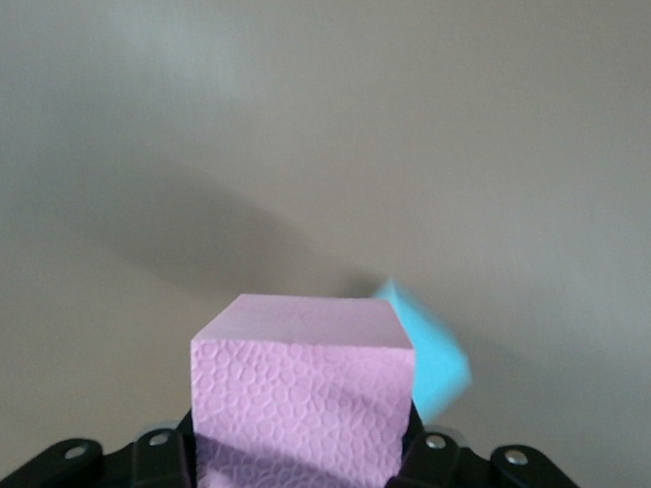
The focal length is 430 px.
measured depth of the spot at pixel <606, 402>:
308 millimetres
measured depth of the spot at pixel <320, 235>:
309 millimetres
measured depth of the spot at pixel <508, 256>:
300 millimetres
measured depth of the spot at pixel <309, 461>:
119 millimetres
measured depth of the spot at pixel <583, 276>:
297 millimetres
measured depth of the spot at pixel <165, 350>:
331 millimetres
